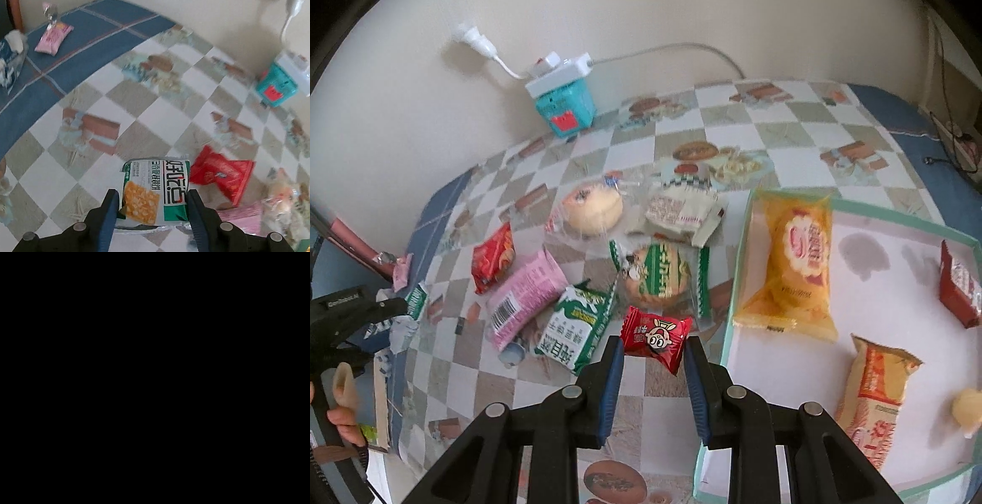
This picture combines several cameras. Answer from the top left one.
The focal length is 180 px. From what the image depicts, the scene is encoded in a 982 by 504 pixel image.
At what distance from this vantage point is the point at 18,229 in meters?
0.14

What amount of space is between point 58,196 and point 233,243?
0.674 ft

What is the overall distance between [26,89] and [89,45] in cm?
15.5

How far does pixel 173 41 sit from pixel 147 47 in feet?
0.25

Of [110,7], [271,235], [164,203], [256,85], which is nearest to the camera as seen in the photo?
[271,235]

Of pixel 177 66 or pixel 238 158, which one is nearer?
pixel 238 158

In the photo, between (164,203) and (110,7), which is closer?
(164,203)

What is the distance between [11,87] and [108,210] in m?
0.31

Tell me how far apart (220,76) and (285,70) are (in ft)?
0.52

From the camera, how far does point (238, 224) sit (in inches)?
7.10

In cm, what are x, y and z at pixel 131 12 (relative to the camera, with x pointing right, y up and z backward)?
(-6.5, 33.4, -43.1)

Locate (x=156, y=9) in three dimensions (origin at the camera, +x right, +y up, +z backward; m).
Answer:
(0.008, 0.359, -0.448)

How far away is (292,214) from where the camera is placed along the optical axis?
0.696ft

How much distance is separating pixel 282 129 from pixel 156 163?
37.0 centimetres

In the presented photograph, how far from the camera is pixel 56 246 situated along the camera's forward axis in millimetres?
55

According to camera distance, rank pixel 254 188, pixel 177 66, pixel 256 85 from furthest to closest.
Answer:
1. pixel 256 85
2. pixel 177 66
3. pixel 254 188

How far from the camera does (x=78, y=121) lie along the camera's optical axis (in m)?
0.24

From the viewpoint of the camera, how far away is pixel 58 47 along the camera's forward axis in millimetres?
293

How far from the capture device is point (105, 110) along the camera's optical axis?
25.7cm

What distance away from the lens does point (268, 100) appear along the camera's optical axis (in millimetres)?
366

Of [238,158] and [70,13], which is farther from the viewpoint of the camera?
[70,13]

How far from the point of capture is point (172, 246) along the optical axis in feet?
0.60

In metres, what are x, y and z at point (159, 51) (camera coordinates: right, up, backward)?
(0.009, 0.160, -0.353)
